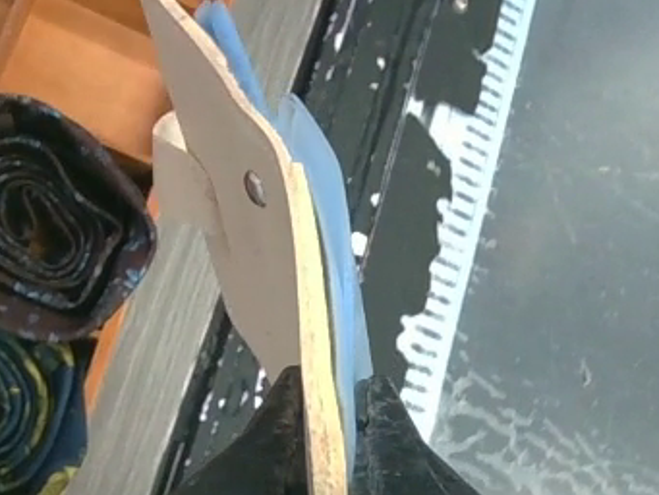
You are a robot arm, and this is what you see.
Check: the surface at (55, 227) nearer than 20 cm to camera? no
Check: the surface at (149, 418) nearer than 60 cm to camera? yes
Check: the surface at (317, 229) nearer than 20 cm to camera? yes
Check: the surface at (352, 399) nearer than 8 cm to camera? no
